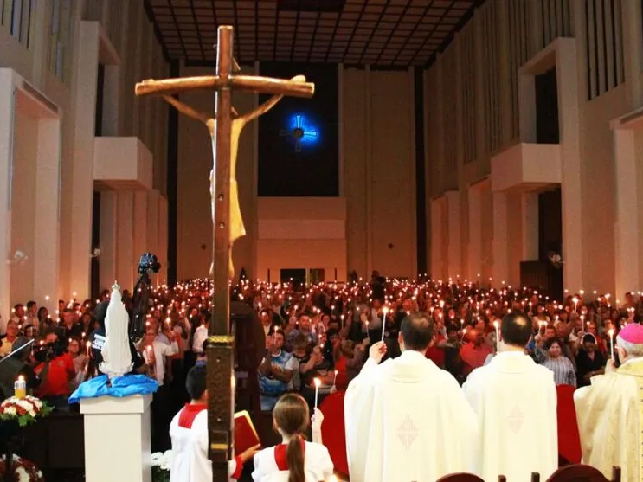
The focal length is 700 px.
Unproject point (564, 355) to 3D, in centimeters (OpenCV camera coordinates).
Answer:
(311, 146, 893)

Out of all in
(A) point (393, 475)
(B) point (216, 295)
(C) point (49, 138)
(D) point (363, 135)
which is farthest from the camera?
(D) point (363, 135)

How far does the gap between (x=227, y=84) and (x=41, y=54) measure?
46.0ft

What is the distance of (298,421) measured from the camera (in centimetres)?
385

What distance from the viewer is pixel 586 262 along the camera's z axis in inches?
744

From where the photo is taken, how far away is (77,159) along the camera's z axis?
59.8ft

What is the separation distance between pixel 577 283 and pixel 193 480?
1642 cm

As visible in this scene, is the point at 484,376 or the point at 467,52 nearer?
the point at 484,376

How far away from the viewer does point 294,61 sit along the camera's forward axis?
3305 cm

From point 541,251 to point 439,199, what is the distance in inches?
342

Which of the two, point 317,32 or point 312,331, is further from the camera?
point 317,32

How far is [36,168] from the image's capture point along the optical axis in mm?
15874

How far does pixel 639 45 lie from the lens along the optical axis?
16.0 metres

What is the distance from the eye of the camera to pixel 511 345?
456 cm

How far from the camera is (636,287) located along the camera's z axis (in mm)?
16294

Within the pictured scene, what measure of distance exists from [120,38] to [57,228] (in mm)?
8531

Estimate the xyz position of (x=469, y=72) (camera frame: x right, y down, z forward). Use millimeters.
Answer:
(5946, -6780, 28114)

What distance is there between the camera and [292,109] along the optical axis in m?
33.6

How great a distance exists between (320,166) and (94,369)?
2726 centimetres

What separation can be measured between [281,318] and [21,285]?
5915 millimetres

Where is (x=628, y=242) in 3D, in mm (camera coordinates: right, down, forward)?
(7241, 40, 16437)

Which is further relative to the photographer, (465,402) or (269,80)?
(465,402)

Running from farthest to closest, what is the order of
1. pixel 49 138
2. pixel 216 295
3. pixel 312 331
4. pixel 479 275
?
pixel 479 275 > pixel 49 138 > pixel 312 331 > pixel 216 295
